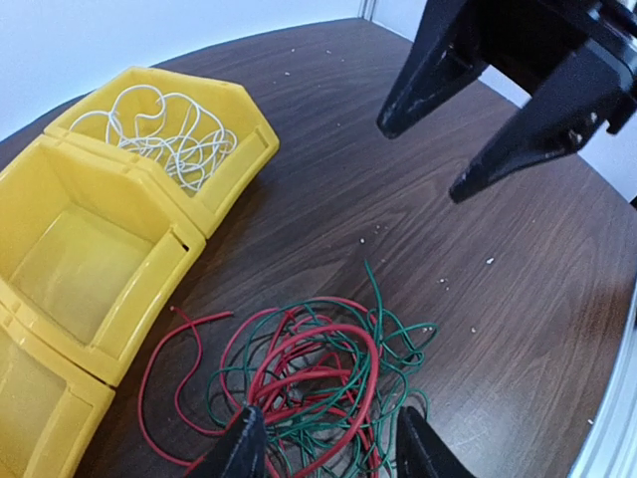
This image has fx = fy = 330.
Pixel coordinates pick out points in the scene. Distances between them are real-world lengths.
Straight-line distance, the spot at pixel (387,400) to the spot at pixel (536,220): 27.0 cm.
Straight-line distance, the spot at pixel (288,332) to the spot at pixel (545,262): 26.9 cm.
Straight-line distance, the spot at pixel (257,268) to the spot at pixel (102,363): 13.5 cm.
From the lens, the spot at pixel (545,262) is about 29.9 cm away.
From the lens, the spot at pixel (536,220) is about 33.2 cm away.
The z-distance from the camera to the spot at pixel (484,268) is 28.4 cm.
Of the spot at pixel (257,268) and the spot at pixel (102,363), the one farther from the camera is the spot at pixel (257,268).
